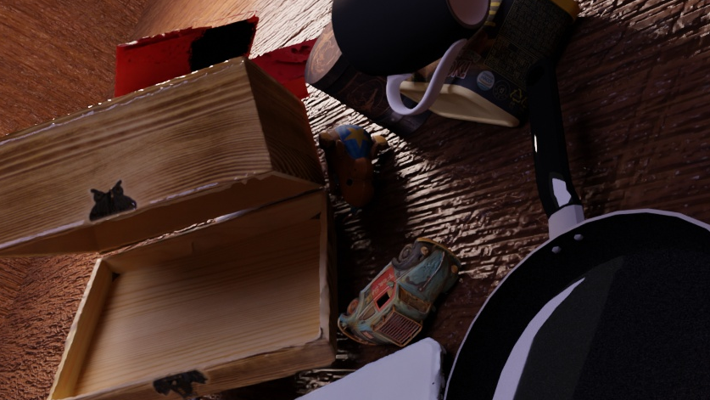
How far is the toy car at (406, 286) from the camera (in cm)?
59.3
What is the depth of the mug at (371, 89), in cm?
72.4
